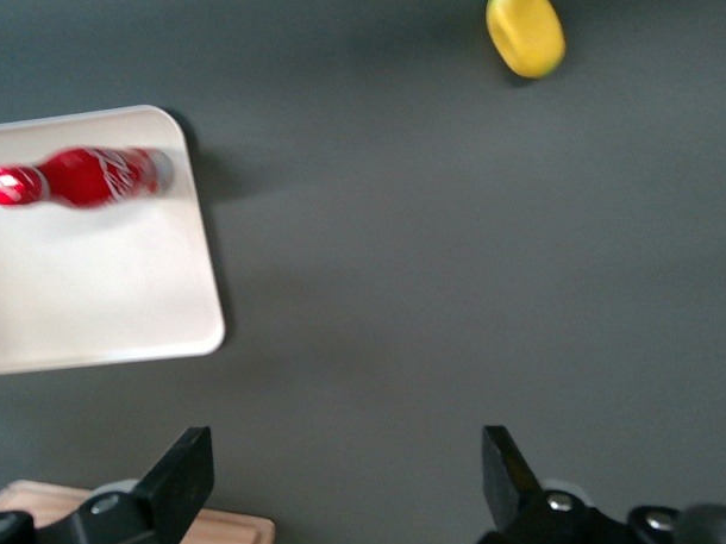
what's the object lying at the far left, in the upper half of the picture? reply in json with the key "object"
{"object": "bottle"}
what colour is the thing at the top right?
yellow
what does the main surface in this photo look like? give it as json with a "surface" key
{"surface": "plain, smooth dark grey surface"}
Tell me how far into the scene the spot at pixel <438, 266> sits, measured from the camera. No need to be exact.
48 centimeters
